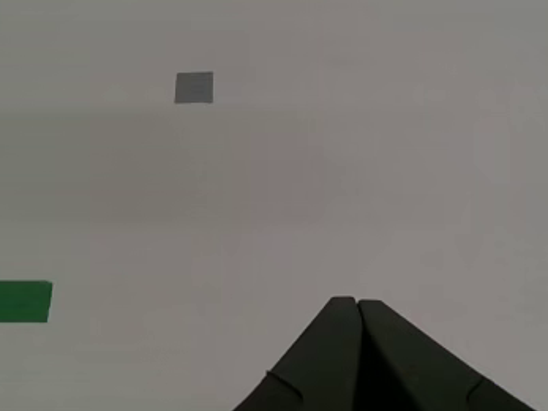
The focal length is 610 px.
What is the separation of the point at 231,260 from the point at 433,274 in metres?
0.119

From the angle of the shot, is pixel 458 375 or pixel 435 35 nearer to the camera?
pixel 458 375

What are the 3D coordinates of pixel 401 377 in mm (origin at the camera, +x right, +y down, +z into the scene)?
(16, 21, 73)

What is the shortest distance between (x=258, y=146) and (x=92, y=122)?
0.360ft

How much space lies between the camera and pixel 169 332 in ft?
1.148

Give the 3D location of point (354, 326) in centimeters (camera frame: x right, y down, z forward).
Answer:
(1.2, 1.8, 9.1)

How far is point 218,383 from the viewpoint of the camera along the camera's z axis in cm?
33.9

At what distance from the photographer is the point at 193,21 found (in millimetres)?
426

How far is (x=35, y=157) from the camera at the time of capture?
39.6 centimetres

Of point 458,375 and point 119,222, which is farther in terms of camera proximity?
point 119,222

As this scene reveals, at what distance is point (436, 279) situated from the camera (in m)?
0.354

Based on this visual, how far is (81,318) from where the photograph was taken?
1.168ft

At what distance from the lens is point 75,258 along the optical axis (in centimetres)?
36.9

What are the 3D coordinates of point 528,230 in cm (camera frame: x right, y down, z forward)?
(15.4, 1.5, 36.3)

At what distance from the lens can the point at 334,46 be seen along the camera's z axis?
41.4cm

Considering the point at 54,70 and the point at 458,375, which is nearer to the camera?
the point at 458,375

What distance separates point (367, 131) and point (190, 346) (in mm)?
171

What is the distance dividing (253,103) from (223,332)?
0.488 ft

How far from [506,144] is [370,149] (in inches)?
3.44

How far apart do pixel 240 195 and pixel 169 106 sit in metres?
0.079

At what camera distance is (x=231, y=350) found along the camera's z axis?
345 mm
